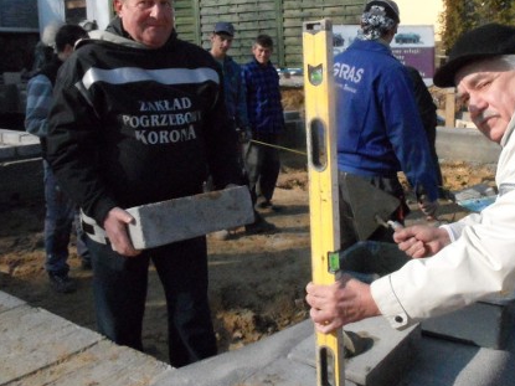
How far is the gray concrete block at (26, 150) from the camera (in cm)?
643.8
